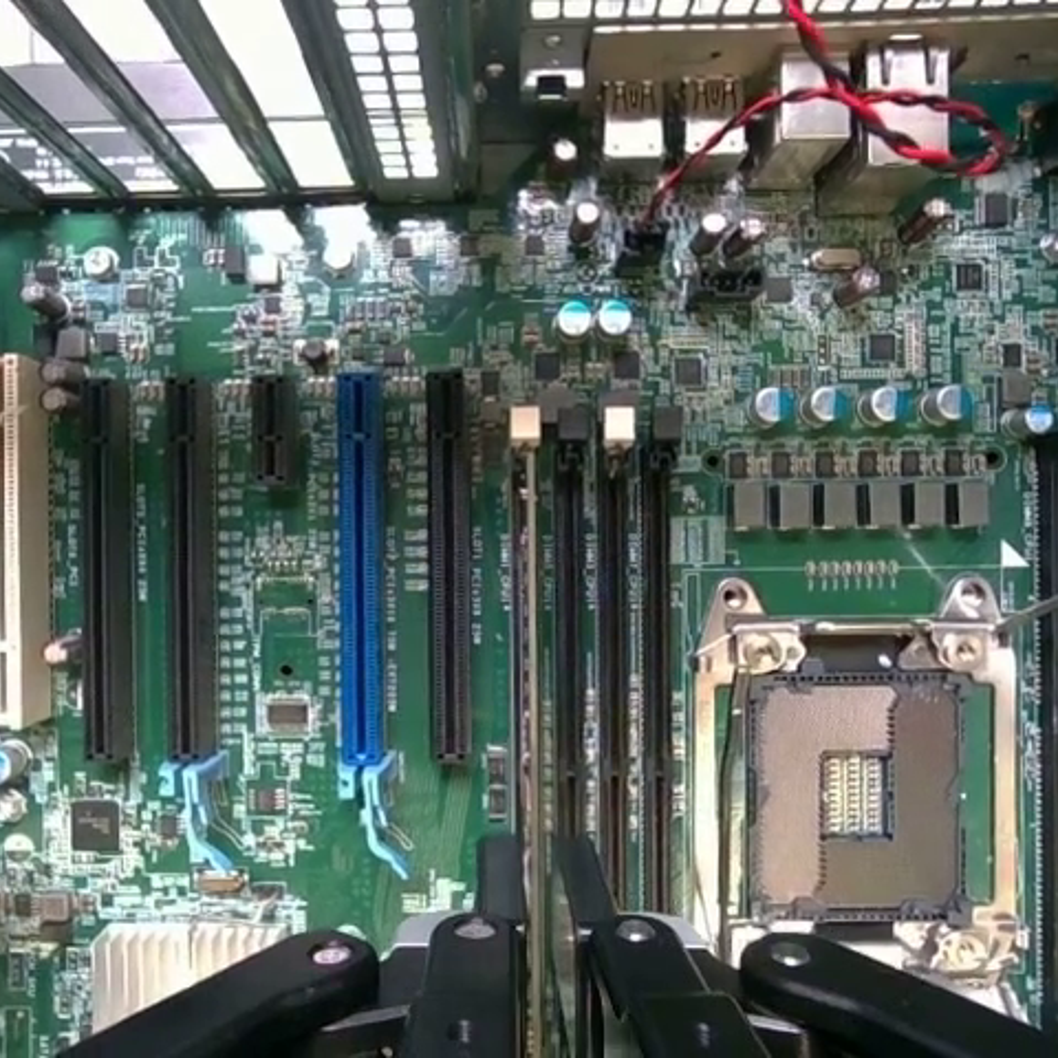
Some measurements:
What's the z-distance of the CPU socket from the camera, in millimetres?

204 mm

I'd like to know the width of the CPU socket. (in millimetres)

50 mm

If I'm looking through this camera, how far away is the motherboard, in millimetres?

210 mm

